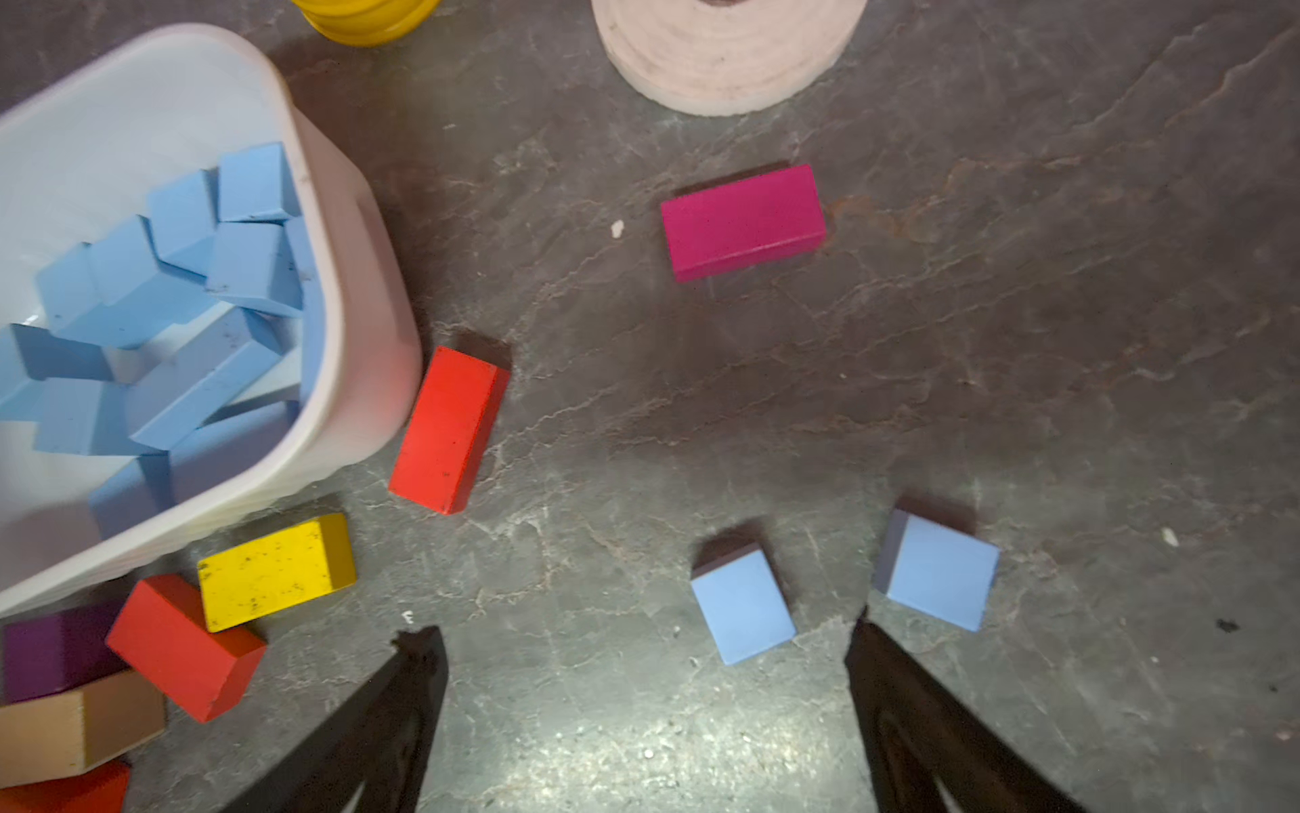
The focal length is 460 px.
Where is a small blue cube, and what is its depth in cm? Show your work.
Pixel: (254, 181)
Edge pixels: (245, 149), (261, 220)
Apparent size = √((261 - 245)² + (220 - 149)²) = 73 px
True size ≈ 3.1 cm
Depth = focal length × true size / apparent size = 460 × 3.1 / 73 = 19.5 cm
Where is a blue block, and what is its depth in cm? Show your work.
Pixel: (936, 566)
Edge pixels: (920, 610), (951, 529)
Apparent size = √((951 - 920)² + (610 - 529)²) = 87 px
True size ≈ 2.8 cm
Depth = focal length × true size / apparent size = 460 × 2.8 / 87 = 14.8 cm
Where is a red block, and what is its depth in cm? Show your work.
Pixel: (462, 391)
Edge pixels: (412, 419), (485, 444)
Apparent size = √((485 - 412)² + (444 - 419)²) = 77 px
True size ≈ 3.2 cm
Depth = focal length × true size / apparent size = 460 × 3.2 / 77 = 19.1 cm
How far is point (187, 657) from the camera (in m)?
0.192
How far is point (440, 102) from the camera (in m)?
0.221
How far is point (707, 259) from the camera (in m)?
0.180
